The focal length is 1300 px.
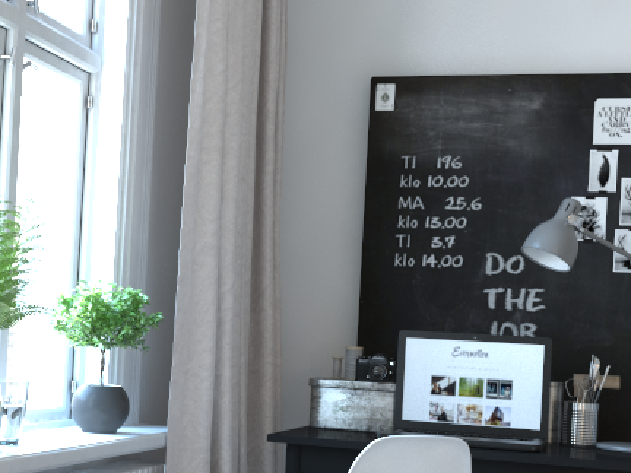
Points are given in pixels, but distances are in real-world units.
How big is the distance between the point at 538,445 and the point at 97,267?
1302 millimetres

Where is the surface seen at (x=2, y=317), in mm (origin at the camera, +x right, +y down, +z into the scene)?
(-666, 171, 2705)

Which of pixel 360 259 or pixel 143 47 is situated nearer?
pixel 143 47

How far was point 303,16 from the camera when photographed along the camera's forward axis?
14.8ft

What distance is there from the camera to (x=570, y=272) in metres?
4.16

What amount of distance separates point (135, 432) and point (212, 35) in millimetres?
1146

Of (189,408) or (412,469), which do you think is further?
(189,408)

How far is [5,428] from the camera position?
284 centimetres

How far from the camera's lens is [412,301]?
14.0 feet

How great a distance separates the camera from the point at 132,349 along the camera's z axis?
12.2 ft

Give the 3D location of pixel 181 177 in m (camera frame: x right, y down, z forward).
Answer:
(-0.43, -0.19, 4.16)

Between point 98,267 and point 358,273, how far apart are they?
1060mm

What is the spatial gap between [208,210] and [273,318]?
1.90 feet

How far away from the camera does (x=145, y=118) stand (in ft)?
12.4

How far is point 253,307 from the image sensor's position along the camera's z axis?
413cm

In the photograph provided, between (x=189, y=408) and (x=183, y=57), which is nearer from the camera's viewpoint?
(x=189, y=408)

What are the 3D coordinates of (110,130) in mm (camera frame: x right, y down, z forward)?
(-582, -301, 3657)

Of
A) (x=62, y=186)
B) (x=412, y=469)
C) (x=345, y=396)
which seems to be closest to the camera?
(x=412, y=469)

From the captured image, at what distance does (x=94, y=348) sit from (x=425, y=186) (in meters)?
1.28

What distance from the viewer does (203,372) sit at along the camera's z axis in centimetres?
363

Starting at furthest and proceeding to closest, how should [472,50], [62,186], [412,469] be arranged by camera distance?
[472,50] → [62,186] → [412,469]

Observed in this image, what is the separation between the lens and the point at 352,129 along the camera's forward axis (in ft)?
14.5

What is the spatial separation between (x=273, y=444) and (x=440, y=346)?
62 centimetres
